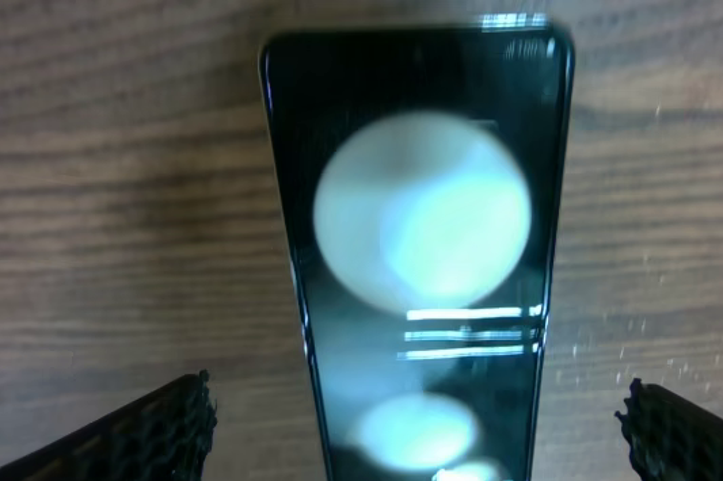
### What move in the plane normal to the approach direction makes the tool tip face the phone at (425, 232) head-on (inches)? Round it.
right 0 / up 1

